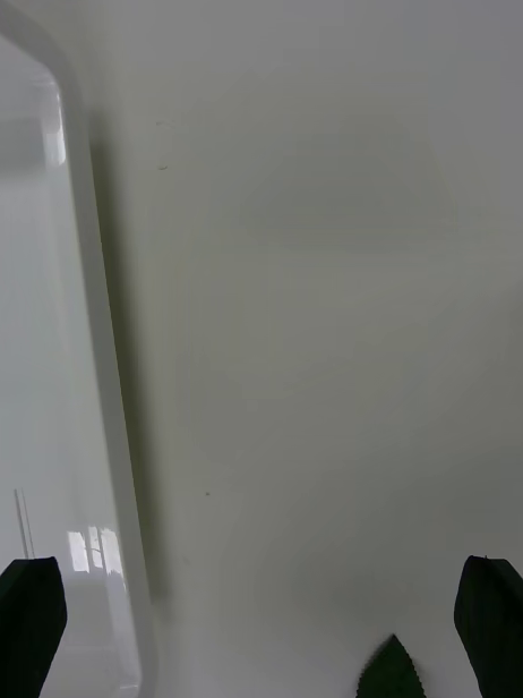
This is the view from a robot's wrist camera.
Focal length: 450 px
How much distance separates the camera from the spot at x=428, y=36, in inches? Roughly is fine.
Somewhere near 10 inches.
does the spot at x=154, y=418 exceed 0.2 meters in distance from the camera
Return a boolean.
true
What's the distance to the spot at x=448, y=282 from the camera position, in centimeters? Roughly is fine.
It's 26 centimeters away.
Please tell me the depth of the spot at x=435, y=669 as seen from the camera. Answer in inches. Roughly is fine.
About 11 inches.
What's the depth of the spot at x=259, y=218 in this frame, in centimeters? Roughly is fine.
It's about 26 centimeters away.
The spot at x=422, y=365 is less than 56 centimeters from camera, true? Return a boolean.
true
